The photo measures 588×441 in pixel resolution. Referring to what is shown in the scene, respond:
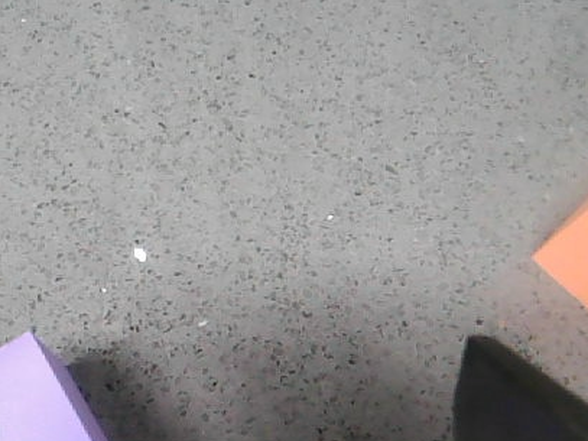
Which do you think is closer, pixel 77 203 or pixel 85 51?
pixel 77 203

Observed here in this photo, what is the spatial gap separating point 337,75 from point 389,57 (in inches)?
1.10

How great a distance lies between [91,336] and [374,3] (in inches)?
8.31

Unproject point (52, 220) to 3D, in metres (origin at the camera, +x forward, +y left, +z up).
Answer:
(0.298, 0.103, 0.000)

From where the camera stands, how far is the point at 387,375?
29.0 cm

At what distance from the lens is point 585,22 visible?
14.43 inches

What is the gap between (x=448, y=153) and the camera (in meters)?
0.330

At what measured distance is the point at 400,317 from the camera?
299mm

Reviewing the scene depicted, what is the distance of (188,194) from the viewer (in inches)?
12.17

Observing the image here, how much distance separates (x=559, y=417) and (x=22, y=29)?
312 mm

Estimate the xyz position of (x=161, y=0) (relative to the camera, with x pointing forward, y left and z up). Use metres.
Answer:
(0.346, 0.066, 0.109)

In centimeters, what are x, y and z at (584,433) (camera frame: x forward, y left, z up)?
(8.9, -3.4, -2.5)

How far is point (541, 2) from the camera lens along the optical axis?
0.369 metres

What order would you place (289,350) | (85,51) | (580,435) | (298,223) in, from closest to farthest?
(580,435)
(289,350)
(298,223)
(85,51)

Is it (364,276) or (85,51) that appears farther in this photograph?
(85,51)

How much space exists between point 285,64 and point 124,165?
92 mm

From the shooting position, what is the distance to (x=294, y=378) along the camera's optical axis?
0.935 ft

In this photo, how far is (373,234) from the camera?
1.022 feet

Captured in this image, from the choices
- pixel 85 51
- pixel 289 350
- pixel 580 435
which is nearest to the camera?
pixel 580 435

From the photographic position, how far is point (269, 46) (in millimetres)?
342

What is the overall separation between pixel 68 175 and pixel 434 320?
16.8 centimetres

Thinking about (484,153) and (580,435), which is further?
(484,153)

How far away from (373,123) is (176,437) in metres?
0.163
